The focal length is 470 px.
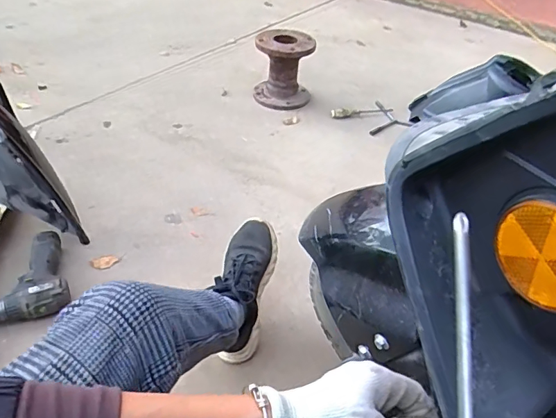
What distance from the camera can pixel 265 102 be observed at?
1.493m

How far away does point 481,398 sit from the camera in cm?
26.2

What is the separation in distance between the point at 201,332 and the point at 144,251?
0.511 metres

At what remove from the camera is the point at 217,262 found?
3.146 feet

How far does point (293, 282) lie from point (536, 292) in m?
0.733

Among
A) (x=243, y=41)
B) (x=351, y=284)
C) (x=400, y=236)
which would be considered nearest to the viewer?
(x=400, y=236)

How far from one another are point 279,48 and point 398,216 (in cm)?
117.3

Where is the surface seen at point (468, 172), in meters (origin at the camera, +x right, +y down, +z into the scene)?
(0.107, -0.020, 0.262)

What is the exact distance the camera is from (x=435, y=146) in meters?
0.252

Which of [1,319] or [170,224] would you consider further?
[170,224]

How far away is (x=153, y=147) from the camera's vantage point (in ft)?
4.260

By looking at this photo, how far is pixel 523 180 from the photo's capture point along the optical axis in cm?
23.3

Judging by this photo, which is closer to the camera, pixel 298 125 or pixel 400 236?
pixel 400 236

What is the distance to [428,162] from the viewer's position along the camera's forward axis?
0.259 meters

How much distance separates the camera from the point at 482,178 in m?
0.256

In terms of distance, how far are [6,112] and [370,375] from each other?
1.084 metres

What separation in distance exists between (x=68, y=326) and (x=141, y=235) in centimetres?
66.3

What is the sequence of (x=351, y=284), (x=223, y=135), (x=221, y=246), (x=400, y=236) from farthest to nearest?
(x=223, y=135) → (x=221, y=246) → (x=351, y=284) → (x=400, y=236)

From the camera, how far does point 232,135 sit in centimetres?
132.7

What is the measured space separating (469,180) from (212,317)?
415mm

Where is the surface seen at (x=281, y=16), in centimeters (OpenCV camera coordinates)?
(1.5, -89.5, 217.3)

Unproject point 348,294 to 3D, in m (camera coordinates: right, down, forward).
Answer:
(0.078, 0.095, 0.516)

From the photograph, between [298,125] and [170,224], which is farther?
[298,125]
